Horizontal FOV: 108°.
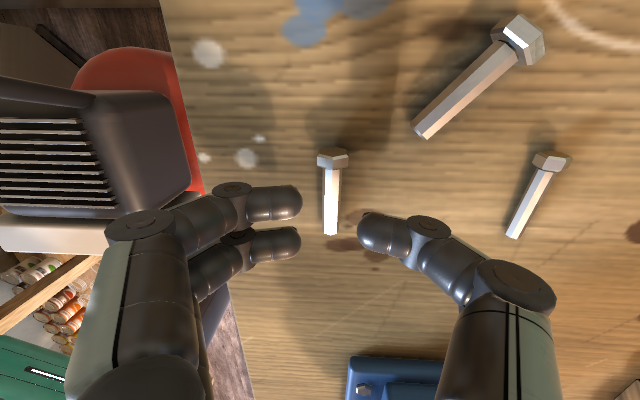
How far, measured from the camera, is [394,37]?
104mm

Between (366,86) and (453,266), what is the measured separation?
88 mm

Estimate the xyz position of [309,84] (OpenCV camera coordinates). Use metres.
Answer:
(-0.005, -0.057, 0.115)

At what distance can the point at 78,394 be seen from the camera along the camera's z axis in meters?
0.035

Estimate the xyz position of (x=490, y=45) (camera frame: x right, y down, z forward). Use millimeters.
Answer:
(76, -68, 104)

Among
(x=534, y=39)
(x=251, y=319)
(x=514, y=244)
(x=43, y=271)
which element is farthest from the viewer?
(x=43, y=271)

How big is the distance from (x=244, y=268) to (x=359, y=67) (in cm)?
10.8

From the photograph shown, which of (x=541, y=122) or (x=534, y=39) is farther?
(x=541, y=122)

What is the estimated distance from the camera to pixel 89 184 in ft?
1.163

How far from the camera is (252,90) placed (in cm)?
11.7

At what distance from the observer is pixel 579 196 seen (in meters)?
0.133

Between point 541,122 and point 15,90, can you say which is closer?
point 541,122

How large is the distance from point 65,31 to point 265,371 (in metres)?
1.385

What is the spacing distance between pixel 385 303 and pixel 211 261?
0.139m

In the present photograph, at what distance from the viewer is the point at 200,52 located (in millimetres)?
111

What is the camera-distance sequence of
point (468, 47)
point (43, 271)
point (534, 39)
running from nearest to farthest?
point (534, 39), point (468, 47), point (43, 271)

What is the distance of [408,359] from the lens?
8.16 inches

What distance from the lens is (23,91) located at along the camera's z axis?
24.1 centimetres

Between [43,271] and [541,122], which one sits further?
[43,271]

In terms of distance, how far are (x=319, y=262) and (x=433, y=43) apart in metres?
0.139

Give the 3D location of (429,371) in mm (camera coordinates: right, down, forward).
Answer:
(93, 145, 198)

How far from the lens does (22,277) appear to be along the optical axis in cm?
104.1

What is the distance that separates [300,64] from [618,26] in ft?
0.445
